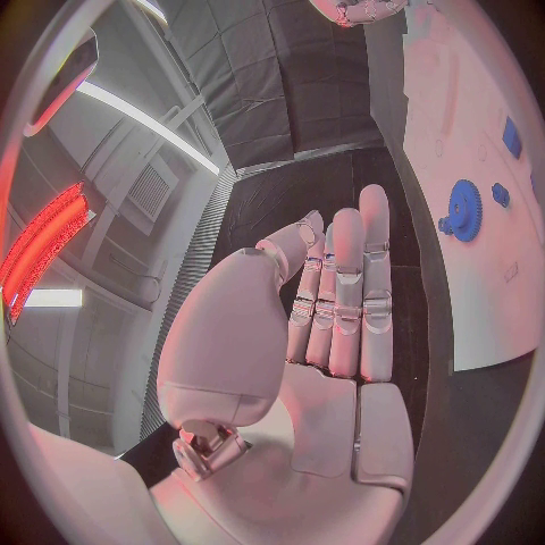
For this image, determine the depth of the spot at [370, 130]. 85.5 cm
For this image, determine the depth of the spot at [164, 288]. 141.5 cm
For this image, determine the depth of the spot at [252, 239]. 109.2 cm
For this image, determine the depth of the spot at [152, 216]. 135.8 cm
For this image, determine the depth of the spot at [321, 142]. 105.2 cm
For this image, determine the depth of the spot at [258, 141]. 110.1 cm
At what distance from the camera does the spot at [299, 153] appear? 123.2 cm
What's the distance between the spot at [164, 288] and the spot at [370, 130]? 223.8 cm
